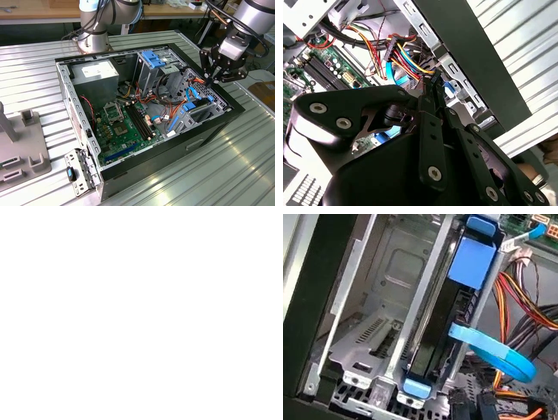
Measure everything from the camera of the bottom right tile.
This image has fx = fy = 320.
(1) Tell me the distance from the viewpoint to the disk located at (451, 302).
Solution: 0.196 m
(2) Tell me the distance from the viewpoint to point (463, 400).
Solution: 0.151 m
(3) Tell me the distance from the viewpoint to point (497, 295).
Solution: 0.295 m
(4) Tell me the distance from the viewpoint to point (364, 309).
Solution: 0.356 m
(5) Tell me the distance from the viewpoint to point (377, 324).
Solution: 0.315 m
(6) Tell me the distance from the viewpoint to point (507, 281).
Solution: 0.305 m
